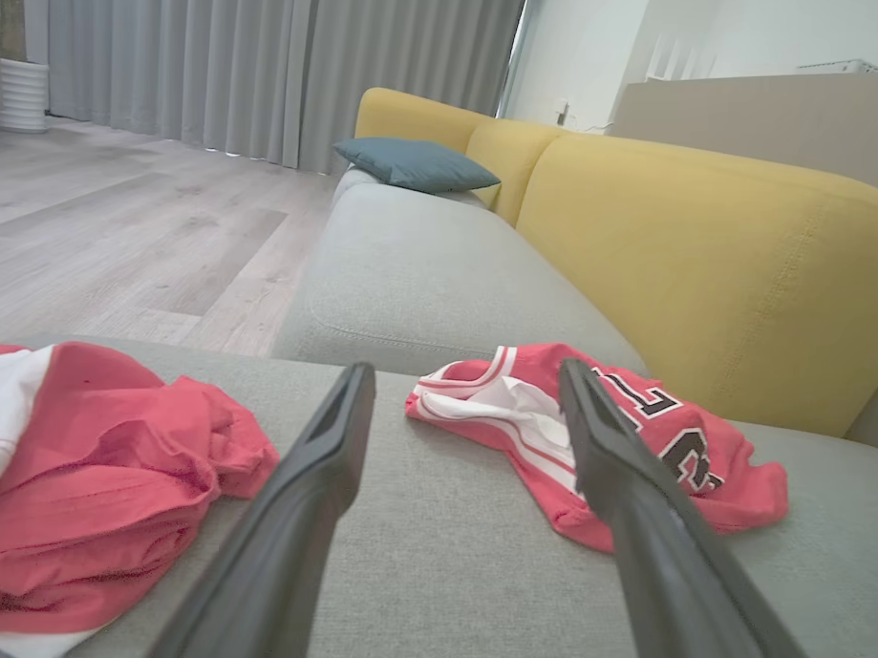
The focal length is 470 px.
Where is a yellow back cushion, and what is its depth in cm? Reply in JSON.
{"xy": [754, 265], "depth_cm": 63.7}
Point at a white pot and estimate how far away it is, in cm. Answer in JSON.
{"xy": [24, 76], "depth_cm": 230.0}
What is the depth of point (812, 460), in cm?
49.2
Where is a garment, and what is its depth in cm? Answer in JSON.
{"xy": [490, 401], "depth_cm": 34.5}
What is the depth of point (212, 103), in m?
3.158
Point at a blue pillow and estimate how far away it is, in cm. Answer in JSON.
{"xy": [414, 164], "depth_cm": 161.0}
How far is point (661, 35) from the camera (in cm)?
164.9
